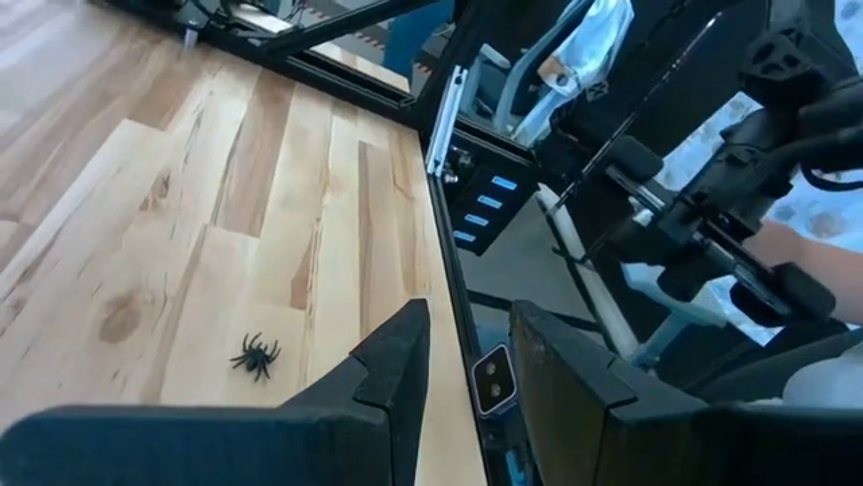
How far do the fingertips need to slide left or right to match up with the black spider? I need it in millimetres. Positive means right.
-130
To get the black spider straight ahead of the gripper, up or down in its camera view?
down
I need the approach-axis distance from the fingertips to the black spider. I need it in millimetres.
153
